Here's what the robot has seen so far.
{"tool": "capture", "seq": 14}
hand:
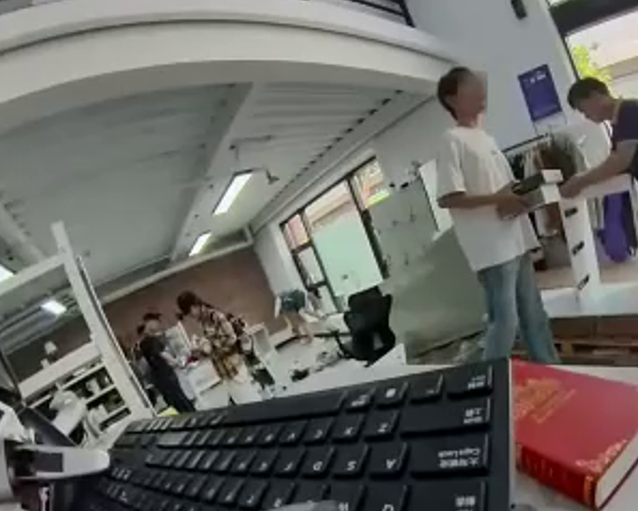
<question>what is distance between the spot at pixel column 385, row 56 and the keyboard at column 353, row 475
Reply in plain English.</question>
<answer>Between the spot at pixel column 385, row 56 and the keyboard at column 353, row 475, the distance is 3.34 metres.</answer>
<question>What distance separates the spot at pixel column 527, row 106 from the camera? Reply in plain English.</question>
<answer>The z-distance from the camera to the spot at pixel column 527, row 106 is 2.62 metres.</answer>
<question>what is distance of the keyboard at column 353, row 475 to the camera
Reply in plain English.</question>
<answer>Looking through the camera, the keyboard at column 353, row 475 is about 0.10 metres away.</answer>
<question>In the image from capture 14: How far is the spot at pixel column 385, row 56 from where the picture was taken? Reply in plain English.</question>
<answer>Measured from the camera, the spot at pixel column 385, row 56 is 2.83 metres away.</answer>
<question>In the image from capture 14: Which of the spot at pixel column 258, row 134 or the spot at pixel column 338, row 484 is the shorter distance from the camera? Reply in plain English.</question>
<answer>Between the spot at pixel column 258, row 134 and the spot at pixel column 338, row 484, the one more in the foreground is the spot at pixel column 338, row 484.</answer>
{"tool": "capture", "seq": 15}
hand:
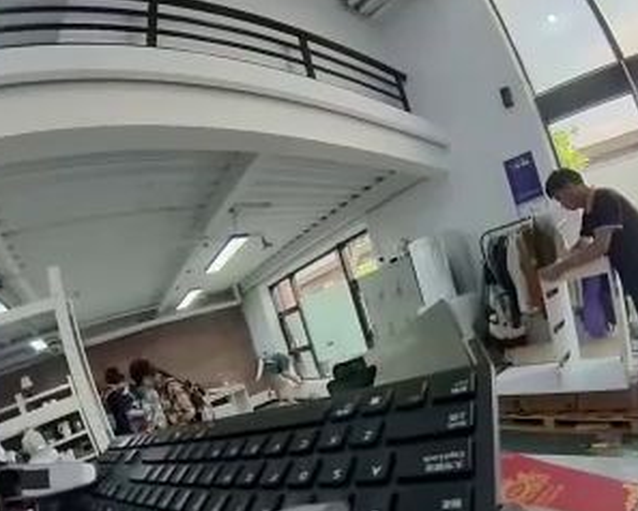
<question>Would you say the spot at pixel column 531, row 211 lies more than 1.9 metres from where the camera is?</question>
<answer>yep</answer>
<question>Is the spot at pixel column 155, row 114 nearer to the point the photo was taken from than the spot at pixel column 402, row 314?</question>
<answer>yep</answer>
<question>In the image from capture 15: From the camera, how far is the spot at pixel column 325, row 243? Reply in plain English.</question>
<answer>The spot at pixel column 325, row 243 sits 5.22 metres from the camera.</answer>
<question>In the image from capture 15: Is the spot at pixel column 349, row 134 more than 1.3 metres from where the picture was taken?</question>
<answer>yep</answer>
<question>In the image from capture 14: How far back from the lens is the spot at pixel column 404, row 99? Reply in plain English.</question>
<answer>From where the picture was taken, the spot at pixel column 404, row 99 is about 3.70 metres away.</answer>
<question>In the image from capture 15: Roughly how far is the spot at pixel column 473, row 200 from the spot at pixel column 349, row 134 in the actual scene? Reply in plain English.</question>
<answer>The Euclidean distance from the spot at pixel column 473, row 200 to the spot at pixel column 349, row 134 measures 1.50 metres.</answer>
